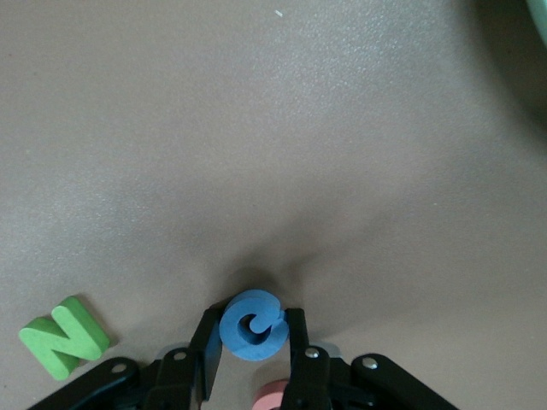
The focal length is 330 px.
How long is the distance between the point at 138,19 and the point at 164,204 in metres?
0.077

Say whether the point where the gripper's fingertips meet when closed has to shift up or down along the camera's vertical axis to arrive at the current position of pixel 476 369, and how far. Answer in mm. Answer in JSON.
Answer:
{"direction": "down", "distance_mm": 20}

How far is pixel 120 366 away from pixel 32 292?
83mm

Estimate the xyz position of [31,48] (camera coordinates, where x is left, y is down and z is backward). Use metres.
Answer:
(0.101, -0.065, -0.135)

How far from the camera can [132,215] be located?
0.148m

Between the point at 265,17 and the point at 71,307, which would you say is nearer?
the point at 265,17

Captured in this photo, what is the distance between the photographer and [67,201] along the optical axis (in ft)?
0.485

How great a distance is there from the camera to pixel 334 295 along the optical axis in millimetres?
153

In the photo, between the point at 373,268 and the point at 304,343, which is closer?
the point at 304,343

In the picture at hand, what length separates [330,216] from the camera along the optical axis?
0.479ft

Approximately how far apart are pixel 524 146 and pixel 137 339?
19.6cm

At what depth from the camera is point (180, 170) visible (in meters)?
0.144

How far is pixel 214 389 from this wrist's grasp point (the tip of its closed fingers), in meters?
0.038

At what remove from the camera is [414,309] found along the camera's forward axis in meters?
0.154

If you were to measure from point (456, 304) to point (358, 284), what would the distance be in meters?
0.047

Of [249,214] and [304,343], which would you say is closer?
[304,343]

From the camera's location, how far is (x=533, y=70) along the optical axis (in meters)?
0.130

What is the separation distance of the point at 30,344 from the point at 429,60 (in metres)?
0.217

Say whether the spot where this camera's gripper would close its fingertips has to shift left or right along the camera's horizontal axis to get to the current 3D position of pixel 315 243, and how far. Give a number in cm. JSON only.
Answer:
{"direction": "right", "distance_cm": 2.9}

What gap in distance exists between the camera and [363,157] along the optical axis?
0.461 feet

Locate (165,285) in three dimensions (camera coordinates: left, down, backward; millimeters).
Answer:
(52, 37, -155)

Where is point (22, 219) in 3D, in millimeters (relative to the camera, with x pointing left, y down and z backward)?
(116, 6, -150)

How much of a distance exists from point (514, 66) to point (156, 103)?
0.146m

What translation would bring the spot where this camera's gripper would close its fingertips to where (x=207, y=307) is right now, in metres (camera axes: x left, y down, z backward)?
(0.021, -0.012, 0.008)

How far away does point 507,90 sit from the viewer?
0.132m
